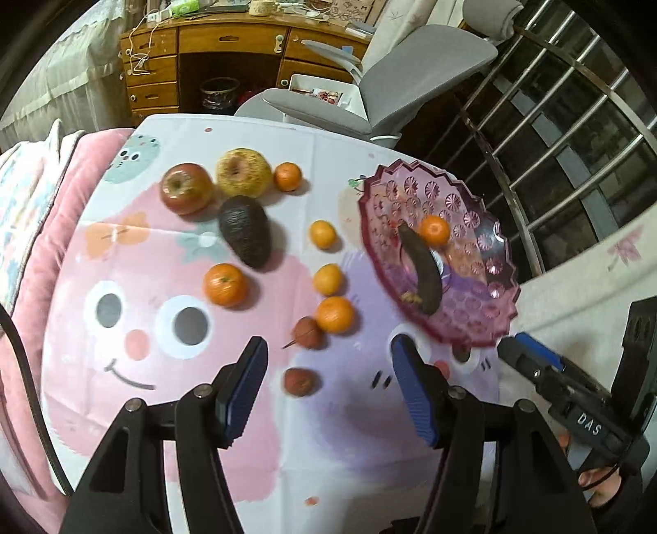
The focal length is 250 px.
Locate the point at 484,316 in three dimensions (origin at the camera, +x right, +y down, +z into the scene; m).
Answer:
(0.214, 0.051, 0.293)

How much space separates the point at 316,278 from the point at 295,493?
0.24 meters

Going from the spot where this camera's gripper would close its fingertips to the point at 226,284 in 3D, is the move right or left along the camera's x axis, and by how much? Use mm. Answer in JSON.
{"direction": "left", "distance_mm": 95}

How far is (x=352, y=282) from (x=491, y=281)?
0.730 feet

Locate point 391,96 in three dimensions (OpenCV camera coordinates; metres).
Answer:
(0.164, -0.463, 0.505)

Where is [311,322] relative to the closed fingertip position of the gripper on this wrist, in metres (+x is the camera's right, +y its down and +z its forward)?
(-0.014, 0.008, 0.114)

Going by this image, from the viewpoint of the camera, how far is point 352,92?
28.51 inches

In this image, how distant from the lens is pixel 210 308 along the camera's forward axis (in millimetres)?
246

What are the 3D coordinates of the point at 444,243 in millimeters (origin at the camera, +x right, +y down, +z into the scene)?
(172, -51, 339)

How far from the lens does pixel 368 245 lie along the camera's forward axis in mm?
244

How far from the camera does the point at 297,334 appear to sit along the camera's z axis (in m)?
0.24

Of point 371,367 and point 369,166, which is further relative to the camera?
point 369,166

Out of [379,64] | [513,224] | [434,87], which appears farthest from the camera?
[379,64]

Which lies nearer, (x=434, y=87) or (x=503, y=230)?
(x=434, y=87)

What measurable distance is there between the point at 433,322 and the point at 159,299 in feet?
0.98

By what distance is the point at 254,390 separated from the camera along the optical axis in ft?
0.31

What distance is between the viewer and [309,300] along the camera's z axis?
0.920ft

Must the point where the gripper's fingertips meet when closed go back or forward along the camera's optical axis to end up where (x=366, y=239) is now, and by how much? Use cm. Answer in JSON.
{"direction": "forward", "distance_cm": 11.6}

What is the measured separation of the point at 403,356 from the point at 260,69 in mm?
1578

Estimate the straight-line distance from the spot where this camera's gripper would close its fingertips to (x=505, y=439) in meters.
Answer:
0.10

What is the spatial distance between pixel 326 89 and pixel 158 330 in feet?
2.98

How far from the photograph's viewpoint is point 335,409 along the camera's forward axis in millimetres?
242

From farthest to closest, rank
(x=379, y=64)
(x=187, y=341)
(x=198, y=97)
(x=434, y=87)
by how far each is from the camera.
(x=198, y=97), (x=379, y=64), (x=434, y=87), (x=187, y=341)

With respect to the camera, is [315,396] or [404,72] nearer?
[315,396]

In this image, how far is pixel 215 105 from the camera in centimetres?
106.5

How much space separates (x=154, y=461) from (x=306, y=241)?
28.0 centimetres

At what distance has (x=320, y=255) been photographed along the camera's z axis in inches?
12.05
